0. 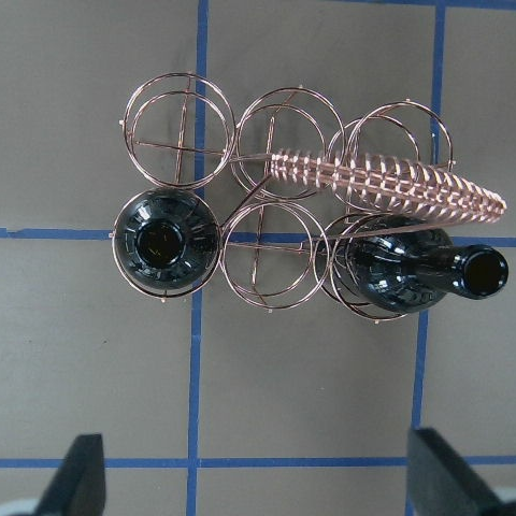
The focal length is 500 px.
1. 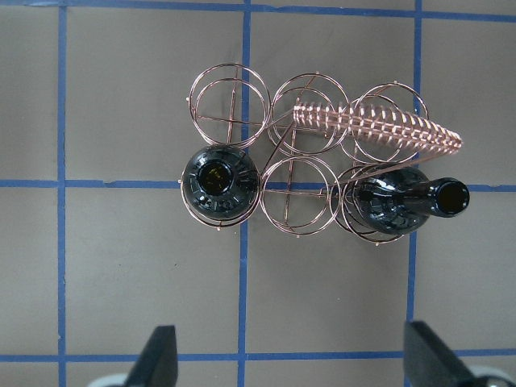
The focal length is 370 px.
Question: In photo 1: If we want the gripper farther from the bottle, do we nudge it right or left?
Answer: left

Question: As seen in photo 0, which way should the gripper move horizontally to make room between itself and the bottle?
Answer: left

